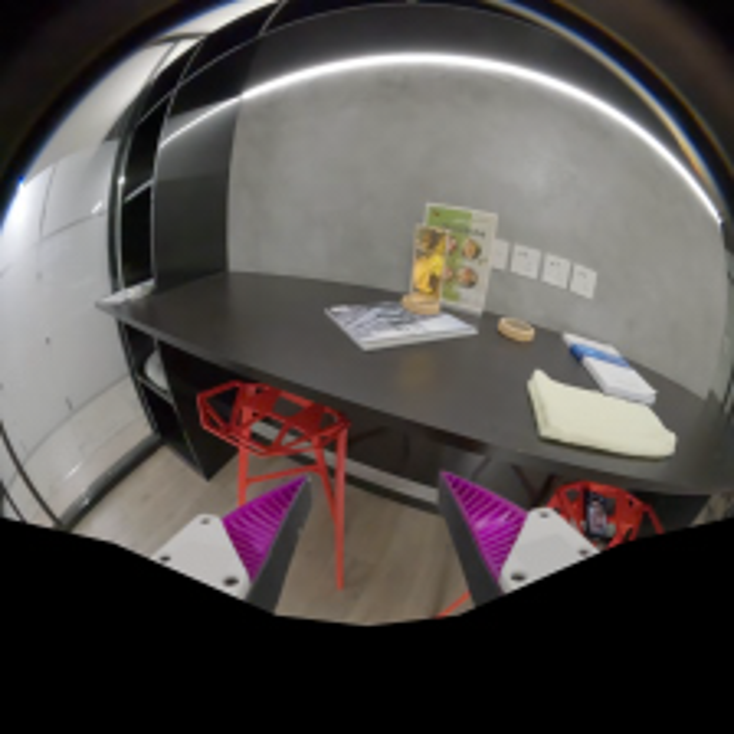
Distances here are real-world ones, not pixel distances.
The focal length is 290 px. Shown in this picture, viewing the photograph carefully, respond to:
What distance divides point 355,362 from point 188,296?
2.356ft

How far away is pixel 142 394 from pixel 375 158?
1.604 metres

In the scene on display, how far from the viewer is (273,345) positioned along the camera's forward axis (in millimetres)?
534

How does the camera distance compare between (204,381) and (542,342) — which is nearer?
(542,342)

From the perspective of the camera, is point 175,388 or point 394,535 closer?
point 175,388

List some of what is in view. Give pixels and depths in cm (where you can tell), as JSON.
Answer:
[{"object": "upright leaflet", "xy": [453, 260]}, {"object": "folded cream towel", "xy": [601, 417], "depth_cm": 37.5}, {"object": "dark table", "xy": [362, 368], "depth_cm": 48.0}]

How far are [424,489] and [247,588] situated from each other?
4.412 ft

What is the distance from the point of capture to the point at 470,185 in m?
0.687

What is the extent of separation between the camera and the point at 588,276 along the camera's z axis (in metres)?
0.640

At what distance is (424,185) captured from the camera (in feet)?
2.430

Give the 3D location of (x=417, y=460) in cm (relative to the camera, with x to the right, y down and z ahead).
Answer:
(22.0, 41.2, 119.6)

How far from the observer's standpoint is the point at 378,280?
94.3cm

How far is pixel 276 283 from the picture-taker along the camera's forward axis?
97.0 centimetres

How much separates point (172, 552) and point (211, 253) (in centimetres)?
132.0

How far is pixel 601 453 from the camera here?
0.306 meters

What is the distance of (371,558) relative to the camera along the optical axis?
1.046 meters

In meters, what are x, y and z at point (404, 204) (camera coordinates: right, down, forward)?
(0.117, -0.506, 0.795)

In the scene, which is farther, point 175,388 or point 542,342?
point 175,388
